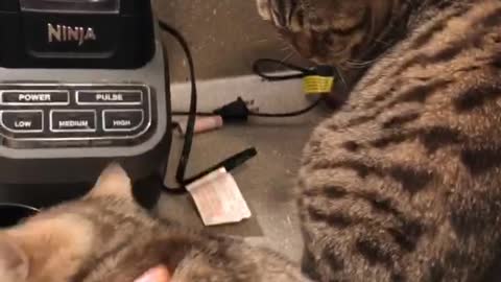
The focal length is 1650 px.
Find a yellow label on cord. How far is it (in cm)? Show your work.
Location: (317, 84)
Edge pixels: (303, 85), (333, 84)
Apparent size = √((333 - 303)² + (85 - 84)²) = 30 px
Physical size ≈ 3.0 cm
Distance from the camera = focal length × physical size / apparent size = 1650 × 3.0 / 30 = 165.0 cm
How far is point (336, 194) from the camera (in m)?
1.35
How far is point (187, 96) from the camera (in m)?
1.63
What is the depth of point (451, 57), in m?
1.33
